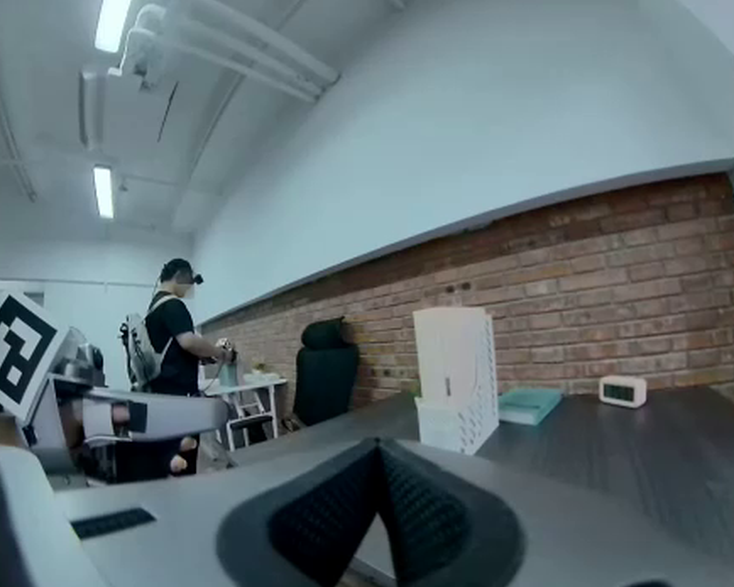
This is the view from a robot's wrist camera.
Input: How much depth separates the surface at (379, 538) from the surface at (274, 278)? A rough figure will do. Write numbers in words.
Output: one hundred fifty-six centimetres
